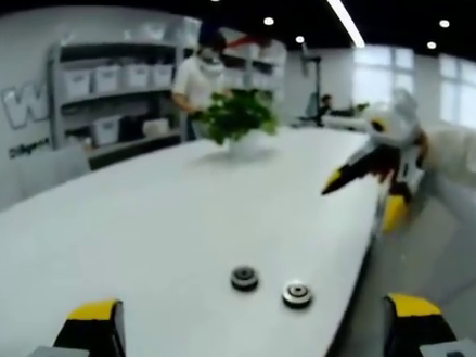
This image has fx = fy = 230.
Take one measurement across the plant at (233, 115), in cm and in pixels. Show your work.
Actual size ≈ 30.6 cm
Edges: (201, 122), (270, 109)
Size in pixels = √((270 - 201)² + (122 - 109)²) = 70 px
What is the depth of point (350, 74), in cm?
431.5
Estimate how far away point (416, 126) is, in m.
0.25
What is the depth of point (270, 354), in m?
0.22
